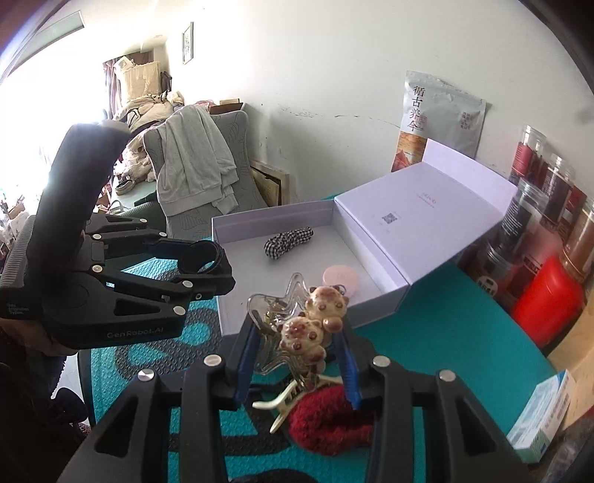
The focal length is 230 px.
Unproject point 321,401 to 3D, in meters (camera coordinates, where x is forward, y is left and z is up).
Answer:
(0.165, -0.022, -0.123)

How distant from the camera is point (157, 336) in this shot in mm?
102

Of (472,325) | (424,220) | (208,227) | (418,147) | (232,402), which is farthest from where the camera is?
(208,227)

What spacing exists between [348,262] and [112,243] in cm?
32.4

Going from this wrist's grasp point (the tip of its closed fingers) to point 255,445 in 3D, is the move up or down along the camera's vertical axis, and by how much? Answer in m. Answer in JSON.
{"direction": "down", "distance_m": 0.151}

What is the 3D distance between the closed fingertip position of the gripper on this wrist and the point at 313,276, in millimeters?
213

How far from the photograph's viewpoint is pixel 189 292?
13.2cm

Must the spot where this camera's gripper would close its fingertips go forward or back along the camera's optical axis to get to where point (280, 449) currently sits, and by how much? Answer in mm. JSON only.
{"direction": "forward", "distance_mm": 34}

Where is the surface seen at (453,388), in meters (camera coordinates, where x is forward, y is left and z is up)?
(0.054, -0.053, -0.045)

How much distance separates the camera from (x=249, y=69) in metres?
0.790

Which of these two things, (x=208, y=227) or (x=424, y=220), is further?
(x=208, y=227)

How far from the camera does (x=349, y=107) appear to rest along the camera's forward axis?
1.809 ft

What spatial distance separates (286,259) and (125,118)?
2.427 meters

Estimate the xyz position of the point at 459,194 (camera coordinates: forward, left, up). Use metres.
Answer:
(0.315, -0.287, 0.109)

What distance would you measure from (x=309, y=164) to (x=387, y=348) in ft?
2.328

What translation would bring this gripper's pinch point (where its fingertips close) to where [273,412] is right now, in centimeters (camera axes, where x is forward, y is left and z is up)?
(6.6, 2.5, -12.4)

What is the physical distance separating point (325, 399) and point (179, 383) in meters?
0.143

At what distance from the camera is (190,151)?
0.756 meters

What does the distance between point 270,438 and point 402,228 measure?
0.319 meters

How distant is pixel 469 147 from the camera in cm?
34.7

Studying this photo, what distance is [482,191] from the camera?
0.288m

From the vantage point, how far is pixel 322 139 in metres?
0.693

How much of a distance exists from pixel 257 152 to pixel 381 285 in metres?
0.962

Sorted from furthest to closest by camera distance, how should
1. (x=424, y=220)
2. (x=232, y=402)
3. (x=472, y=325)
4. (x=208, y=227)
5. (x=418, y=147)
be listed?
(x=208, y=227), (x=418, y=147), (x=424, y=220), (x=472, y=325), (x=232, y=402)

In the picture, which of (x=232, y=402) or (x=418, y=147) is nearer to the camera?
(x=232, y=402)

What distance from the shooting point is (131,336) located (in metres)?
0.089
